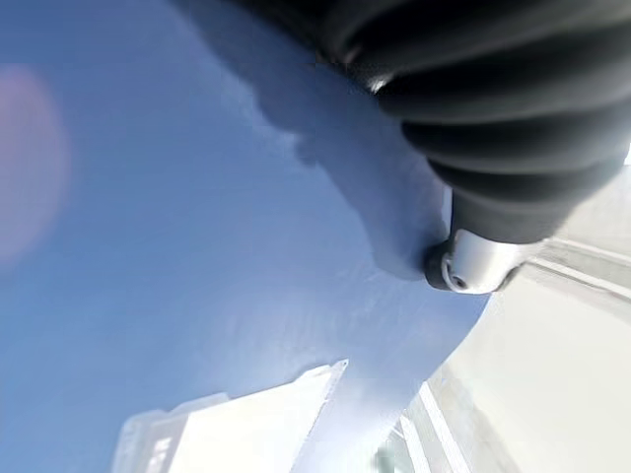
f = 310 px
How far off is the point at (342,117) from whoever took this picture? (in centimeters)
7.1 cm.
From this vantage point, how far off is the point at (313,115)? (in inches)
2.7 in.
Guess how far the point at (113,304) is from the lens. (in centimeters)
6.6 cm.
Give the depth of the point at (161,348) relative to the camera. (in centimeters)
7.6 cm.
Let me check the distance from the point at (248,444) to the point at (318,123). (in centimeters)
10.6 cm.
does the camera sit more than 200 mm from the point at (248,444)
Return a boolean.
False
